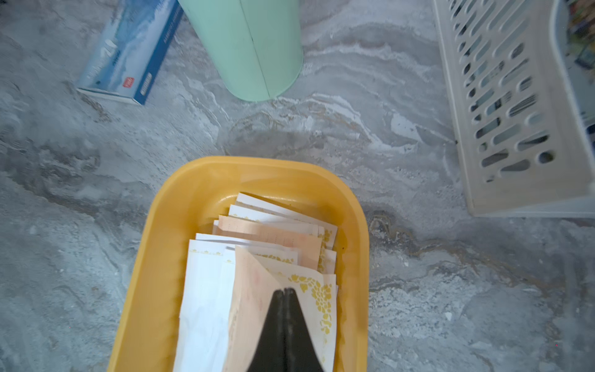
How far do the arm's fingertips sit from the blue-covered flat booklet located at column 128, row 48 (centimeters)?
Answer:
Approximately 36.8 centimeters.
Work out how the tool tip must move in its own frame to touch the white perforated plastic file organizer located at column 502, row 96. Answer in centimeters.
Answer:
Right by 16.5 centimeters; up by 7.2 centimeters; forward by 10.8 centimeters.
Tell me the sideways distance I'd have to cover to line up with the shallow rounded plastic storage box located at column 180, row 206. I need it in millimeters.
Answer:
Left by 93 millimeters.
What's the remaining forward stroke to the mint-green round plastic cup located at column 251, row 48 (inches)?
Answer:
Approximately 6.1 inches.
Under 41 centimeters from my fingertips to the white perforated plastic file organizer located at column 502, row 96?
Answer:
Yep.
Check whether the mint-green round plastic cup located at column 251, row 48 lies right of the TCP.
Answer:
Nope.
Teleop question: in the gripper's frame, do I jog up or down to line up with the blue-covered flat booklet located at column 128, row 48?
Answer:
Up.
